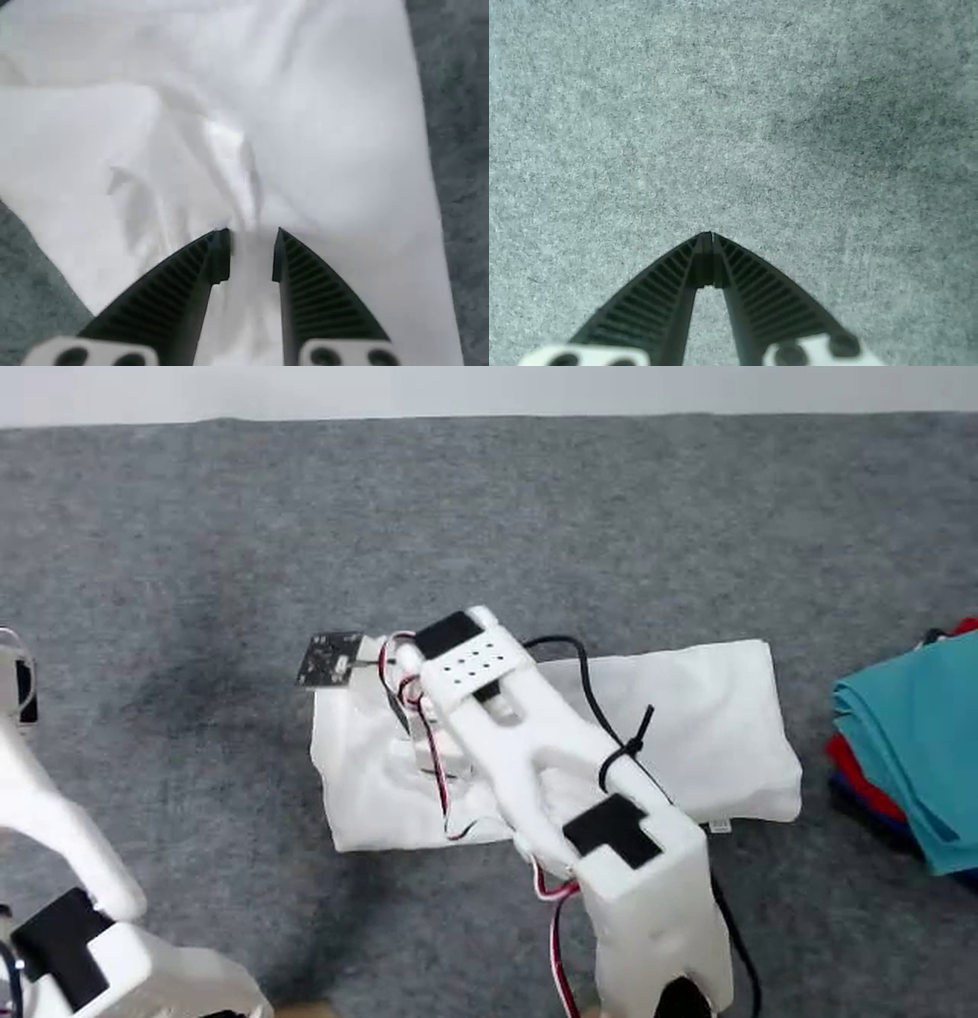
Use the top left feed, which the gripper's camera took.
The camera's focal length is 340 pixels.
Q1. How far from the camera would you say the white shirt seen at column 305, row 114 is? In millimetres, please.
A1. 116 millimetres

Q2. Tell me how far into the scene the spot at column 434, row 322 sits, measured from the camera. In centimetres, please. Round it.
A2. 16 centimetres

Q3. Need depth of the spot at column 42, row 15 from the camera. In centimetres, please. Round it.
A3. 10 centimetres

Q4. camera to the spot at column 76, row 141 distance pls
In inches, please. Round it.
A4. 5 inches

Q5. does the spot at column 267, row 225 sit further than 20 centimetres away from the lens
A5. no

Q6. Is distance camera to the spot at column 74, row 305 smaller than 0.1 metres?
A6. no

